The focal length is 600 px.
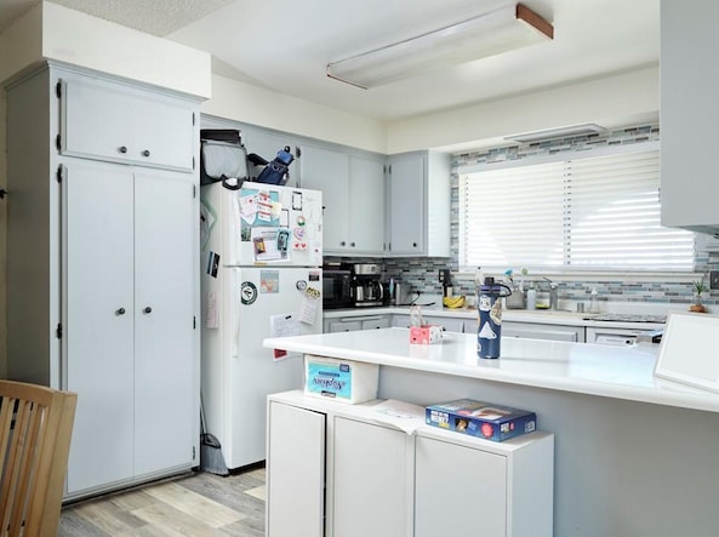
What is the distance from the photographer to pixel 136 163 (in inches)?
131

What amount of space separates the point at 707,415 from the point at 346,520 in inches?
47.9

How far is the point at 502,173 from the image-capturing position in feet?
16.6

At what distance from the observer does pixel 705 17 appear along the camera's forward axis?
1436mm

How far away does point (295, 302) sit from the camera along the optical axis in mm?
3951

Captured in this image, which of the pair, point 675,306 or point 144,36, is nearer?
point 144,36

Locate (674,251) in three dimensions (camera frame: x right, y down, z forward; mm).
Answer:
(2199, -118, 4155)

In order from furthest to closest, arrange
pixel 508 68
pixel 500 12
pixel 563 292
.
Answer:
pixel 563 292
pixel 508 68
pixel 500 12

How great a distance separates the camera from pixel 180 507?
10.2 ft

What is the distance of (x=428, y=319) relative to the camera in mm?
4733

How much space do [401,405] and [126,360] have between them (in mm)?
1793

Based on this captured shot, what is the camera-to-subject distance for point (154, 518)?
2.96 meters

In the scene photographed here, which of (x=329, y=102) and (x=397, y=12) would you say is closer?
(x=397, y=12)

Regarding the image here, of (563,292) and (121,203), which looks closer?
(121,203)

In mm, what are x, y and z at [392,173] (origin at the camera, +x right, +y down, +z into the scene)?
(293, -844, 5359)

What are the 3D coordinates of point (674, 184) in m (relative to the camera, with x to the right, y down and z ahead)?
(0.78, -0.21, 1.48)

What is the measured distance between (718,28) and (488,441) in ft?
4.03

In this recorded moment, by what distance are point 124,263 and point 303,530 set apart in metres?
1.80

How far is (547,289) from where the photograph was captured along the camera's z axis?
4.72m

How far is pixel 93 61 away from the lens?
3.13 metres

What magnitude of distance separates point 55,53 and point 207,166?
1.00m

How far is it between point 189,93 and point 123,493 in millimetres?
2290

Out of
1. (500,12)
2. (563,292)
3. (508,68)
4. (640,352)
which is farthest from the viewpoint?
(563,292)
